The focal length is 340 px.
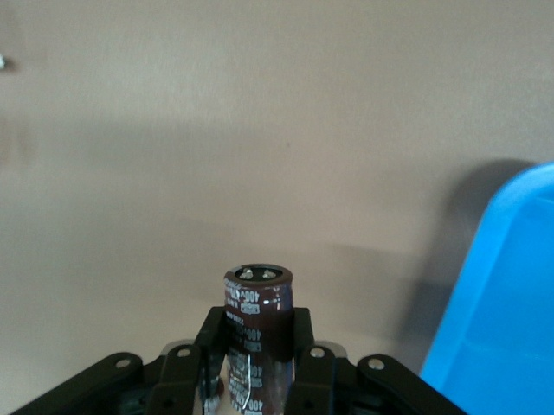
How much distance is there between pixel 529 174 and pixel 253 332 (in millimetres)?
159

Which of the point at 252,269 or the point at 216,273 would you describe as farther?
the point at 216,273

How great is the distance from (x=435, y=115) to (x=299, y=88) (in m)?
0.09

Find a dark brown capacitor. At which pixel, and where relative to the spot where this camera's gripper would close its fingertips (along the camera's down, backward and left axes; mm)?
[258, 316], offset (-18, 24, -1)

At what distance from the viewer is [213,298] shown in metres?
0.26

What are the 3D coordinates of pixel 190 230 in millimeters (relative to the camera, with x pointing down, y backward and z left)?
(15, -254, 67)

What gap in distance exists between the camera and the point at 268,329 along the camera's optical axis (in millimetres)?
142

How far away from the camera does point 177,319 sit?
27.5cm

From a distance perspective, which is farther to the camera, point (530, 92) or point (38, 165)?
point (38, 165)

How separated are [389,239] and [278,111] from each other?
0.11 meters

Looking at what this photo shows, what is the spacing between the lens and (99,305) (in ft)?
0.94

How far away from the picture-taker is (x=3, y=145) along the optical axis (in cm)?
27.2

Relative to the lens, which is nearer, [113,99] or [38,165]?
[113,99]

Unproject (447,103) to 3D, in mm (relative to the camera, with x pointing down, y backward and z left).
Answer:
(-65, -201, -101)

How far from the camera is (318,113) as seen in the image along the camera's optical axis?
217mm

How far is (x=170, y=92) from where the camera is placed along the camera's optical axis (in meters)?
0.23

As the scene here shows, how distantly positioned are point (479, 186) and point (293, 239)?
12.4 cm

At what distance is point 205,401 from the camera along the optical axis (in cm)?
12.2
